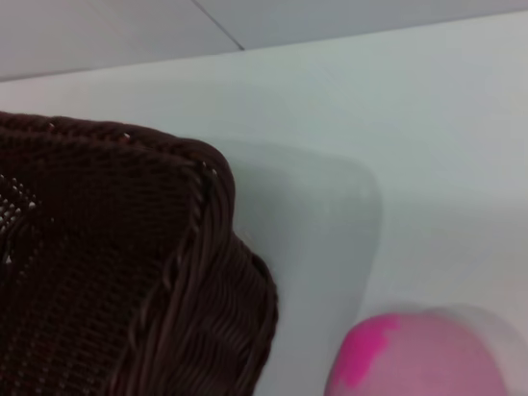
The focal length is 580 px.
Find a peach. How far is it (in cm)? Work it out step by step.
Position in the image: (434, 358)
Edge pixels: (339, 354), (490, 354)
Size in pixels = 490 − 339 = 151 px
Physical size ≈ 5.7 cm
Distance from the camera = focal length × physical size / size in pixels = 580 × 5.7 / 151 = 21.9 cm
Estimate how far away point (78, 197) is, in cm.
34.7
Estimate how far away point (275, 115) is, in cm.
36.7
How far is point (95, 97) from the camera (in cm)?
49.5
